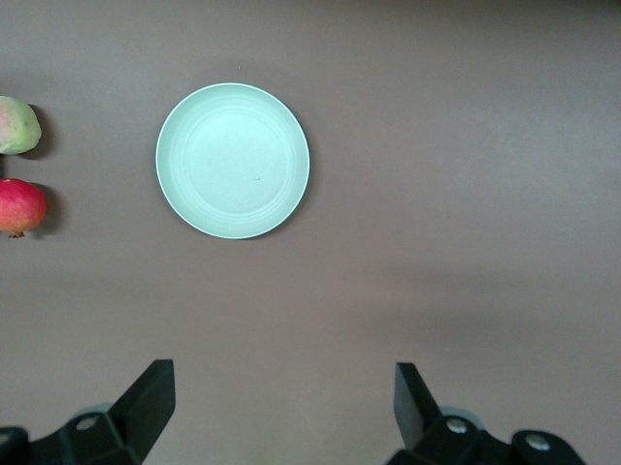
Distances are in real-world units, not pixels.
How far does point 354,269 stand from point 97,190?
0.419 metres

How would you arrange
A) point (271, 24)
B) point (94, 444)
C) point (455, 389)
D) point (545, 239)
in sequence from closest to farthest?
point (94, 444) → point (271, 24) → point (545, 239) → point (455, 389)

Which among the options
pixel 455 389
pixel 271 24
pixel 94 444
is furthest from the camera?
pixel 455 389

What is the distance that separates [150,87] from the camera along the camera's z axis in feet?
1.824

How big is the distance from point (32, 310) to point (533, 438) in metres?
0.731

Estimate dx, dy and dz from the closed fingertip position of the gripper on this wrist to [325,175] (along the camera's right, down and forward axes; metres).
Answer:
(0.030, -0.148, 0.406)

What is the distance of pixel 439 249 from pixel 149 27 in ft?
1.784

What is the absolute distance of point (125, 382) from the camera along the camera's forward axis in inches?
24.60

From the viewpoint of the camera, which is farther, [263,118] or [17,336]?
[17,336]

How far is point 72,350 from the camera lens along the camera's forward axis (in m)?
0.619

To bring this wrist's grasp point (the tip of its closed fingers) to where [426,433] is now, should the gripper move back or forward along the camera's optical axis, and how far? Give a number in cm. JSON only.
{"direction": "back", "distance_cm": 5.8}

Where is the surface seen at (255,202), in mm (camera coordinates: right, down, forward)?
(-87, -47, 573)

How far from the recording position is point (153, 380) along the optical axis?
131mm

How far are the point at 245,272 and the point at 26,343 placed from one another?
0.389m

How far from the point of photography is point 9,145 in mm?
518

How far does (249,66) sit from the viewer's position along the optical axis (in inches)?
21.63

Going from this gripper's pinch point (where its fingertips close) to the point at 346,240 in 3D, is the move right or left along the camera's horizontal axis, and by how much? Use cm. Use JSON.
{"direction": "right", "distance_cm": 6.3}

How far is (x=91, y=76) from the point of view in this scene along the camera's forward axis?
0.554 m

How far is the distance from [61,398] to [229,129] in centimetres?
53.6

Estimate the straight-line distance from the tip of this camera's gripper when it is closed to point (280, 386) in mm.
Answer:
496

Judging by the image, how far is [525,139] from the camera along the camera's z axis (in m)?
0.558

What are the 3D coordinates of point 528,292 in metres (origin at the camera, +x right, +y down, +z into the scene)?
(0.341, 0.092, 0.590)

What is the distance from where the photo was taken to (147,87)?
0.556 metres

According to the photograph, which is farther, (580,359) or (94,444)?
(580,359)

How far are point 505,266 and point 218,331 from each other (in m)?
0.467

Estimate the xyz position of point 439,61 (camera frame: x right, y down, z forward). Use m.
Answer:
(0.184, -0.252, 0.544)

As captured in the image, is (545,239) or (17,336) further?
(17,336)
